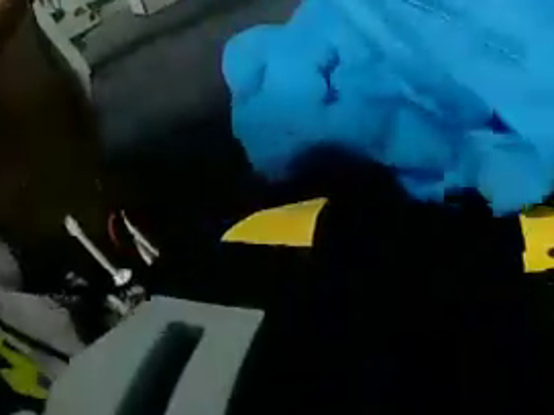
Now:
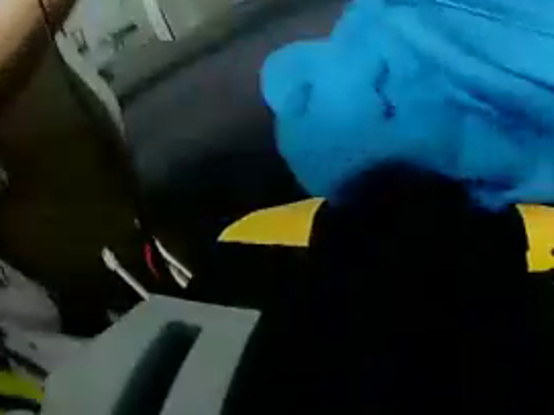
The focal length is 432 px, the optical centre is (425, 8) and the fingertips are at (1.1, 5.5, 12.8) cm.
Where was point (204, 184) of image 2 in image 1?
[164, 152]
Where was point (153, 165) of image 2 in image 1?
[118, 133]
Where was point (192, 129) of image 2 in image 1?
[156, 100]
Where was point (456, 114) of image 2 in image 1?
[393, 104]
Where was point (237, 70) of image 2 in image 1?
[203, 48]
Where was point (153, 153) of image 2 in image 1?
[119, 122]
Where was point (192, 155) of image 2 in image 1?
[154, 126]
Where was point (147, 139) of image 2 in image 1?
[114, 108]
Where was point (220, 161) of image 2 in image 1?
[181, 132]
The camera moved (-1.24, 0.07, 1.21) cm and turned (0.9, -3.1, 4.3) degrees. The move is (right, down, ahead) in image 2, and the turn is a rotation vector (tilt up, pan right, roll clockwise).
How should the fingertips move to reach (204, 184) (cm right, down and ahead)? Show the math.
Same point in image 1: (164, 152)
Lens distortion: too large to triangulate
Estimated depth ≈ 18.9 cm
Right of the camera ≈ -11.4 cm
Down from the camera ≈ 9.1 cm
From the fingertips = (right, down, depth) - fingertips = (-11.4, 9.1, 18.9) - (1.1, 5.5, 12.8) = (-12.5, 3.6, 6.1) cm
Between the fingers? no
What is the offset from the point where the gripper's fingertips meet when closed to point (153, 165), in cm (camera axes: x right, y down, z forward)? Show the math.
Same point in image 1: (118, 133)
Lens distortion: too large to triangulate
Estimated depth ≈ 22.4 cm
Right of the camera ≈ -17.5 cm
Down from the camera ≈ 10.2 cm
From the fingertips = (right, down, depth) - fingertips = (-17.5, 10.2, 22.4) - (1.1, 5.5, 12.8) = (-18.6, 4.7, 9.6) cm
Between the fingers? no
